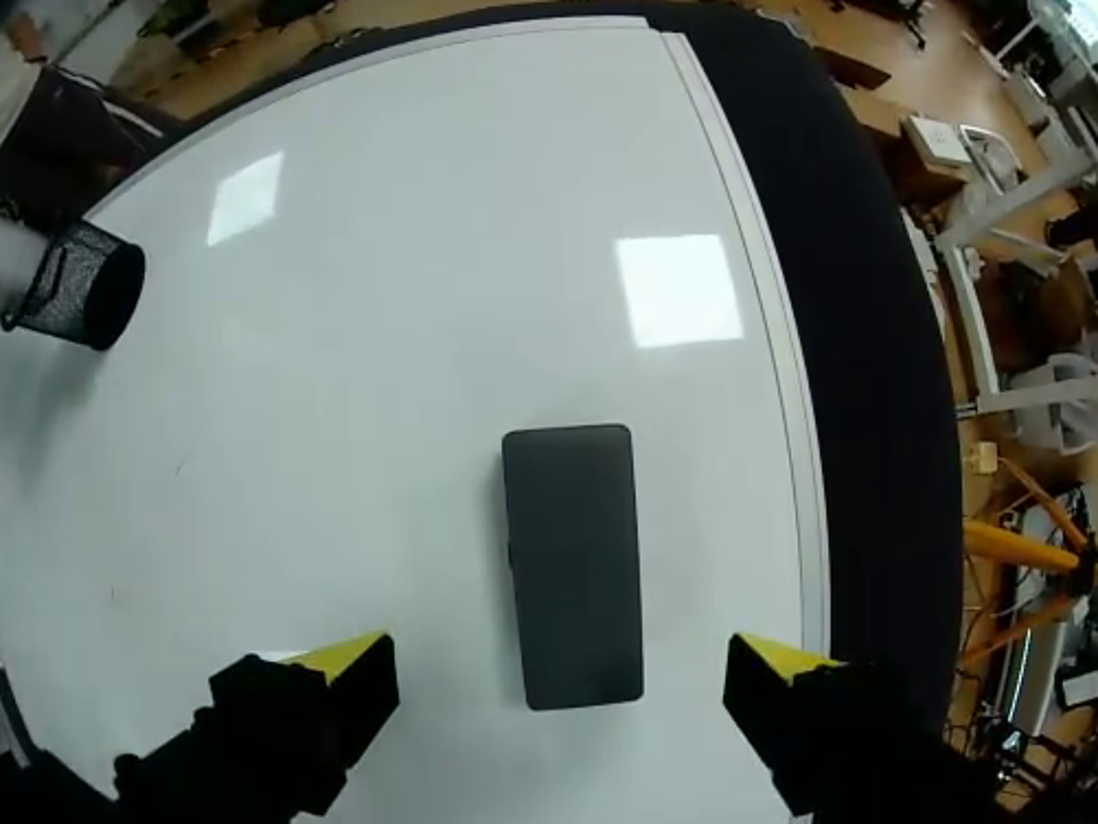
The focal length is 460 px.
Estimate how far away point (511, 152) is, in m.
0.20
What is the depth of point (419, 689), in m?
0.20
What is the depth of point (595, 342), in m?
0.20
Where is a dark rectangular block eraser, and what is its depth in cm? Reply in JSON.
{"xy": [570, 476], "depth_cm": 16.4}
